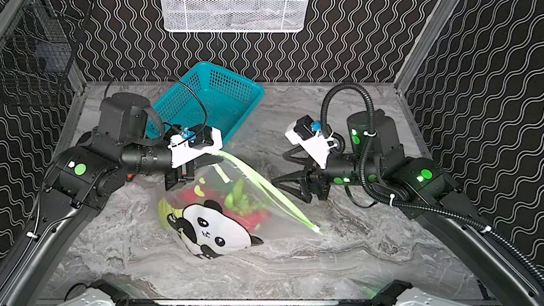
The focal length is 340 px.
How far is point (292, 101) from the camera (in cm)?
117.9
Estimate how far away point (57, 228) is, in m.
0.41
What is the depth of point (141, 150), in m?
0.54
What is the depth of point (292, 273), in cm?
83.2
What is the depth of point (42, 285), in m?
0.42
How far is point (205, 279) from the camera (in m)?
0.82
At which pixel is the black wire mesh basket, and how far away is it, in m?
(27, 61), 0.955 m
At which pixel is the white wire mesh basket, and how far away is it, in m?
(235, 3), 1.043 m
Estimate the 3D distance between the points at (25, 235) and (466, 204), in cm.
57.9
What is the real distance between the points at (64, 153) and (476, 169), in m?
0.97
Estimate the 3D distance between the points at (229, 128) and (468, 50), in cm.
68.8
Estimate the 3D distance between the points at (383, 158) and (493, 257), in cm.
17.5
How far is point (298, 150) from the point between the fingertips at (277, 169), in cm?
5.7
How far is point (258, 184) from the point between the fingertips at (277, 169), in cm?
7.1
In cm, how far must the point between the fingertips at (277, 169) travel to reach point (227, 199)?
11.7
